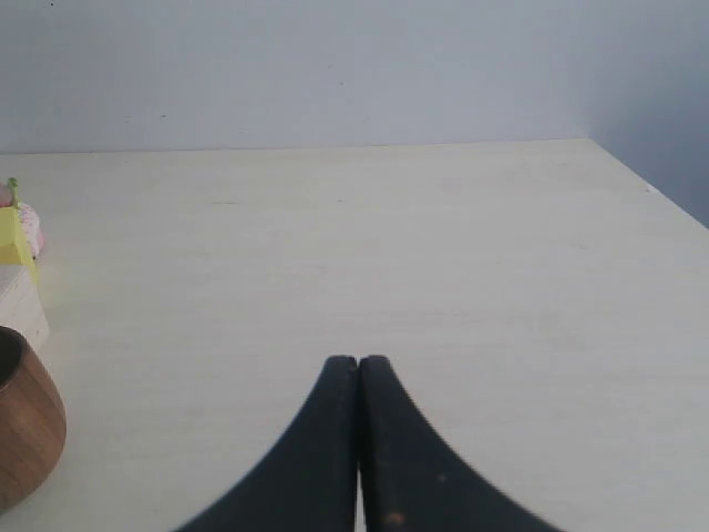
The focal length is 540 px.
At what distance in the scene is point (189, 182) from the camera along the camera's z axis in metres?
0.59

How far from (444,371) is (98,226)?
34.7cm

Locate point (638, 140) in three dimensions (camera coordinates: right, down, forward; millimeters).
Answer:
(371, -135, 716)

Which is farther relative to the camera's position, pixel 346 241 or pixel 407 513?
pixel 346 241

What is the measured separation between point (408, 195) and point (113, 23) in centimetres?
36.4

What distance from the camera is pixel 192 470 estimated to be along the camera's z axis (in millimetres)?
290

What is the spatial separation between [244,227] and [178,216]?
0.07 metres

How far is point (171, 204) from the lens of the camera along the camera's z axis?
0.55 m

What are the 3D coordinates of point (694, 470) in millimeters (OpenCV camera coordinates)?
(184, 122, 297)

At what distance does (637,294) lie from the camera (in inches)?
16.97

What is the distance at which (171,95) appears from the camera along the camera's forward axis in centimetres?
63.0

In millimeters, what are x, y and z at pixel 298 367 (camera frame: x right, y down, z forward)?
(-35, 80, 356)

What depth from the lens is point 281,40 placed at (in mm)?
608

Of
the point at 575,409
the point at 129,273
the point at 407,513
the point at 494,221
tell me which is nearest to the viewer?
the point at 407,513

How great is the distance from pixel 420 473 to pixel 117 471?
26.5 centimetres

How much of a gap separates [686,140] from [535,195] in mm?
297

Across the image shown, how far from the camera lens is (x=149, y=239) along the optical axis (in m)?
0.49

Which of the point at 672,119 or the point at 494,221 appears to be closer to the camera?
the point at 494,221

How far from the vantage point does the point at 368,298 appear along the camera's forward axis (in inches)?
16.51

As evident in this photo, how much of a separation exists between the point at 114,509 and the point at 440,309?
243 millimetres

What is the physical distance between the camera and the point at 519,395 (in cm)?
34.0

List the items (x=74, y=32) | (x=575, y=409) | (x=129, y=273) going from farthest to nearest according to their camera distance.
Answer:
(x=74, y=32) → (x=129, y=273) → (x=575, y=409)

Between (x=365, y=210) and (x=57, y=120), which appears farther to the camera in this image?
(x=57, y=120)
